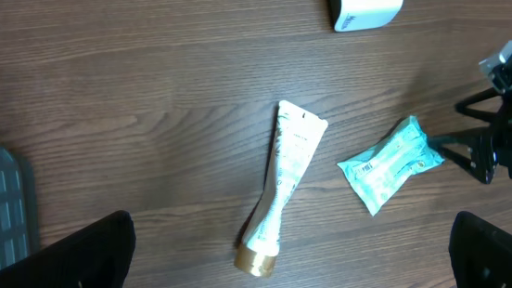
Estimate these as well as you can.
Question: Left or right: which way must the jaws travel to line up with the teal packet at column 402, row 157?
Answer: Right, that's it.

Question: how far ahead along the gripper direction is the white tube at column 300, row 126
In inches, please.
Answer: 11.1 inches from the fingertips.

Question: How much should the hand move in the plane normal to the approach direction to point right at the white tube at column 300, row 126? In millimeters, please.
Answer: It's 18 millimeters right and 107 millimeters down in the gripper's frame.

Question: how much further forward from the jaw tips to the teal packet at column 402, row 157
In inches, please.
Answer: About 11.3 inches along the axis.

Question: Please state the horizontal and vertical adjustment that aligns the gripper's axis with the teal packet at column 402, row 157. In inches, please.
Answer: Go 6.3 inches right and 6.3 inches down.

